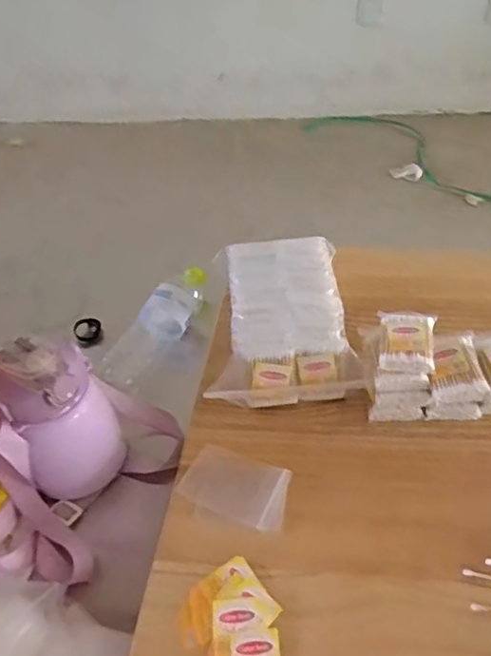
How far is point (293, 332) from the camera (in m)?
0.667
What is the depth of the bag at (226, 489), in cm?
58.6
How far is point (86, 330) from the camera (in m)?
0.818
